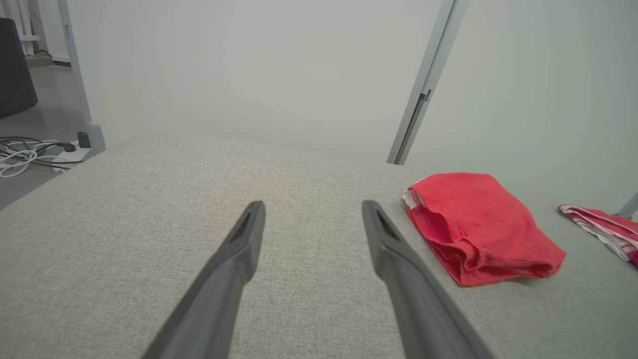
Q1. Which is farther away in this picture, point <560, 93> or point <436, 199>?
A1. It's point <560, 93>.

Q2. Please report the distance between the lens and point <327, 23>.
A2. Roughly 0.655 m from the viewpoint.

Q3. Which of these two is further from the camera: point <81, 255>, point <391, 65>?
A3. It's point <391, 65>.

Q4. Can you tell how far point <125, 152> is from the camera?
A4. About 0.392 m from the camera.

Q5. what depth is point <354, 14> at
A5. I'd say 0.645 m.

Q6. Between point <354, 14> and point <125, 152>, how far is it?
A6. About 0.633 m.

